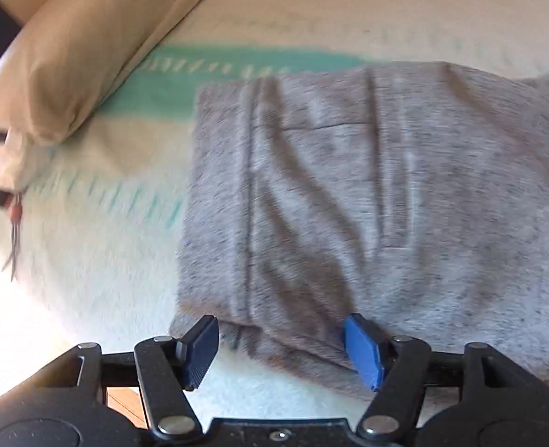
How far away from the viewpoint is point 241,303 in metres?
0.144

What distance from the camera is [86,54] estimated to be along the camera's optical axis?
260mm

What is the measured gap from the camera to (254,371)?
0.175m

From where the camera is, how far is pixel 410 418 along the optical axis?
58 mm

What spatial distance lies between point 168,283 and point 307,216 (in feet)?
0.350

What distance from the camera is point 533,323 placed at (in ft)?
0.394

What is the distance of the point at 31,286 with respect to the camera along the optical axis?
0.251m

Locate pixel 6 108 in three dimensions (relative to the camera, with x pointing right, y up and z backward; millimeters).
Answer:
(-261, 116, -250)

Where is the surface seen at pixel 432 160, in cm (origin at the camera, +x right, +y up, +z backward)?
(7.5, 3.1, -15.2)

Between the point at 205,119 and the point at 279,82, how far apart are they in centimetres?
4.8

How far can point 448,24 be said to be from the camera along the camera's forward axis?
239 mm

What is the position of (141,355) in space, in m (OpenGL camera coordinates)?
(-0.038, -0.037, -0.089)

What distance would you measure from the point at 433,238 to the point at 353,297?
4.4 cm

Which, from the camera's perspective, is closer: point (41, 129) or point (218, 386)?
point (218, 386)

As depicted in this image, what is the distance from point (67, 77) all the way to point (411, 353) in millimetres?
325

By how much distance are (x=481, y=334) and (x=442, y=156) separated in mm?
84

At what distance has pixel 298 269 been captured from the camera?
0.148 m

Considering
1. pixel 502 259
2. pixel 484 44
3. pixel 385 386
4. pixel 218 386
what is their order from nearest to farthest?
1. pixel 385 386
2. pixel 502 259
3. pixel 218 386
4. pixel 484 44

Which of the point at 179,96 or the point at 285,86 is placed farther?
the point at 179,96

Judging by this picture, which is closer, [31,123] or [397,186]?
[397,186]

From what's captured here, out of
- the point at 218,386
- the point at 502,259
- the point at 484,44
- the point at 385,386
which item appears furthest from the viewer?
the point at 484,44

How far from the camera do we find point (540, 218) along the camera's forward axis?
132 mm

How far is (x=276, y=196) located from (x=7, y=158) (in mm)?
286
